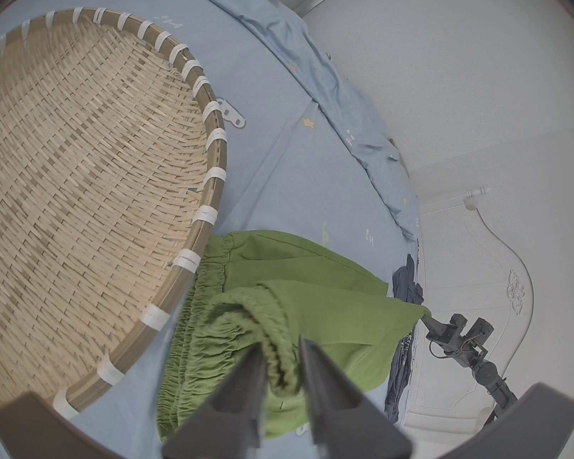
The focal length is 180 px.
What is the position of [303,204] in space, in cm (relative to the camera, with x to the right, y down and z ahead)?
(2.4, -3.8, 27.7)

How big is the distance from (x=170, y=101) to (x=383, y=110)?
1575 mm

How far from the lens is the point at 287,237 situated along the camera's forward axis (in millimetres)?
216

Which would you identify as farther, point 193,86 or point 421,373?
point 421,373

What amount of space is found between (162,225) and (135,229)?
0.071 ft

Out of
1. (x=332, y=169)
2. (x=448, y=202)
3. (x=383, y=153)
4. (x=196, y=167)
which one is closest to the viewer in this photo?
(x=196, y=167)

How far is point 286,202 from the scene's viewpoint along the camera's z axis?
252mm

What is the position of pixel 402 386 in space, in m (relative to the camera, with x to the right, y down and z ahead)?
(0.462, 0.604, 0.494)

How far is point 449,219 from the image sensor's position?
969 mm

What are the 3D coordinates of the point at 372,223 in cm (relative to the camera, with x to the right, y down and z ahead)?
(23.5, -1.9, 48.2)

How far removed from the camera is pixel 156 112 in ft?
0.413

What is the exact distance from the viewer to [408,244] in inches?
31.69

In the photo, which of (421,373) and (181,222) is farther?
(421,373)

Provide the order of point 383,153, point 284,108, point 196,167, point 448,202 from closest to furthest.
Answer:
point 196,167 → point 284,108 → point 383,153 → point 448,202

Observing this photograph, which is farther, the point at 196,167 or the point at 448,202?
the point at 448,202

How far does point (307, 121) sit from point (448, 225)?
3.846ft

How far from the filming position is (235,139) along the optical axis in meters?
0.213

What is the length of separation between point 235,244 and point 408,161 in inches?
72.21

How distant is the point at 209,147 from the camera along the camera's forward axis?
0.105 metres

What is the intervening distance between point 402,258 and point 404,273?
6.5 centimetres

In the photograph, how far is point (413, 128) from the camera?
1213mm

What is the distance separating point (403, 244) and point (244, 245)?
30.89 inches

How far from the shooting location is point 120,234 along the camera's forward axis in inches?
4.02
